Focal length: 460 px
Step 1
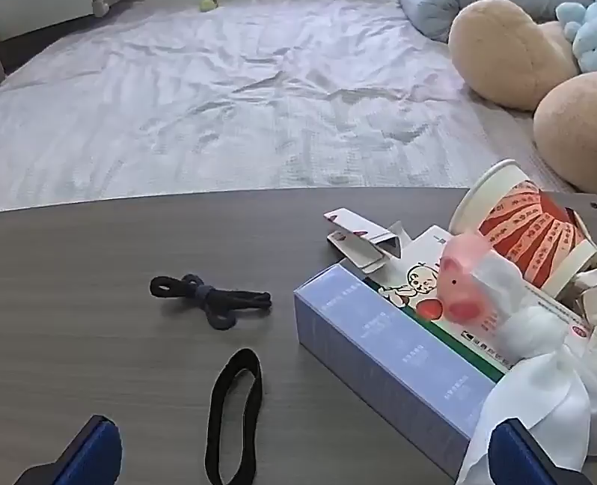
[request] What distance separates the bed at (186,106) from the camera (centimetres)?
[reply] 74.6 cm
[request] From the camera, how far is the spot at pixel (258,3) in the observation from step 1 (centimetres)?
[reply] 133.8 cm
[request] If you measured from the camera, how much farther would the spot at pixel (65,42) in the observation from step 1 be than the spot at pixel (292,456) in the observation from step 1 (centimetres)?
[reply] 104.6 cm
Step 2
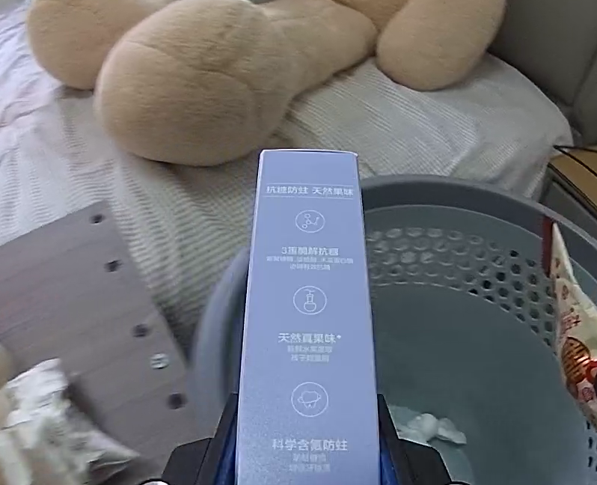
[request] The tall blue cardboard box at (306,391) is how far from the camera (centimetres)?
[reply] 9.8 cm
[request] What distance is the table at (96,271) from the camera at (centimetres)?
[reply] 25.3 cm
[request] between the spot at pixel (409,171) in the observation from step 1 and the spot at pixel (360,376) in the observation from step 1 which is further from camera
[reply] The spot at pixel (409,171) in the observation from step 1
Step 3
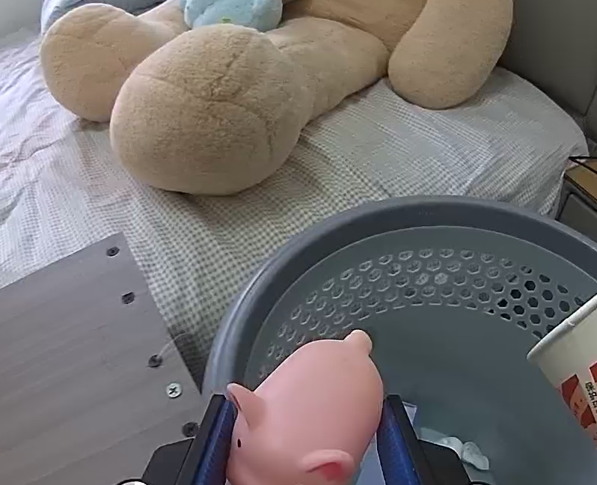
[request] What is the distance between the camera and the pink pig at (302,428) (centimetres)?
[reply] 9.7 cm
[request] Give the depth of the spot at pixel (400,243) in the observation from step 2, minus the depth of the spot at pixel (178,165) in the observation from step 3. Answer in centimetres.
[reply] -9.1 cm
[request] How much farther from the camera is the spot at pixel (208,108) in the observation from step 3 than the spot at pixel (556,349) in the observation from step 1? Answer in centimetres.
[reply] 17.8 cm
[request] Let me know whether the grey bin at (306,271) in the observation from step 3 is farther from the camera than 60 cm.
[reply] No
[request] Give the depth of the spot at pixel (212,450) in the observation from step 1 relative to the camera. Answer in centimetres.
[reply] 21.2 cm
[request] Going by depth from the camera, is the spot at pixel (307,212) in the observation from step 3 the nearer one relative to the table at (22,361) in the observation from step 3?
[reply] No
